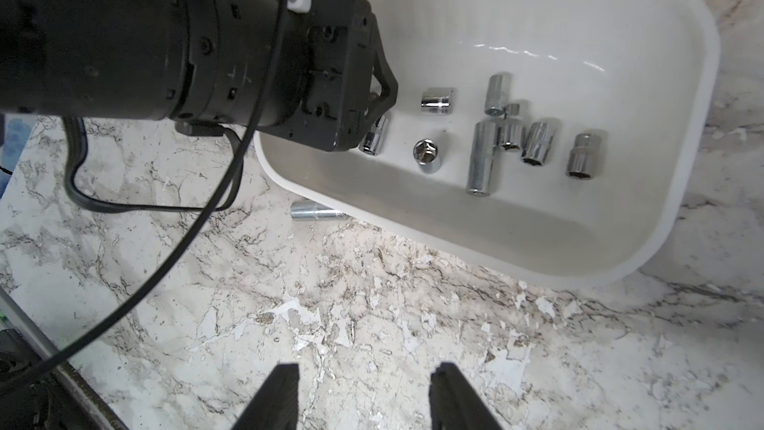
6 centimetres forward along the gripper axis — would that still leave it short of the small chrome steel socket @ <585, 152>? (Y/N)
Y
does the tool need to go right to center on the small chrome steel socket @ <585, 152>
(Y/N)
Y
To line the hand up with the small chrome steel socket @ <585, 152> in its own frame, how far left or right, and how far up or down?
14.4 centimetres to the right, 2.3 centimetres up
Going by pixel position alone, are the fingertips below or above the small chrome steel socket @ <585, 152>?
below
